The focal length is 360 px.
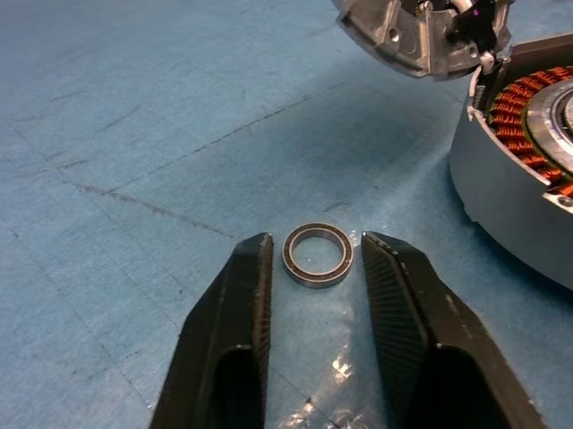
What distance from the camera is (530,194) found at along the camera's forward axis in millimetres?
80

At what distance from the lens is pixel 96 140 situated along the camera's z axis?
0.151 meters

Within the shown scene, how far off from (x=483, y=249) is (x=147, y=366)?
0.099 metres

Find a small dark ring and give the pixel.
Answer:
[319, 256]

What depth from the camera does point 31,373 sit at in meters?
0.089

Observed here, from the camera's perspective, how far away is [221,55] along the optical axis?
0.636 feet

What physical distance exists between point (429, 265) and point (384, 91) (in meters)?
0.111

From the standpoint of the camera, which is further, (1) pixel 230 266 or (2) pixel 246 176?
(2) pixel 246 176

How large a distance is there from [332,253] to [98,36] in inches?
8.45

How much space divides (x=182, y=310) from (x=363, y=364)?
50mm

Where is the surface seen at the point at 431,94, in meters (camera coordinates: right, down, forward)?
(0.065, -0.055, 0.158)

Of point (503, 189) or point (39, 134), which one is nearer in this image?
point (503, 189)

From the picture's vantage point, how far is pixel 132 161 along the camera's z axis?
5.54 inches

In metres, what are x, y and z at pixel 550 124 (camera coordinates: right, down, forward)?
(0.074, -0.026, 0.099)

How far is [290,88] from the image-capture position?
0.168 meters

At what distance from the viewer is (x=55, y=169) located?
0.462ft

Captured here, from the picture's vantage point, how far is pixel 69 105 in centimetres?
17.1

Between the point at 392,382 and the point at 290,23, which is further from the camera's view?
the point at 290,23
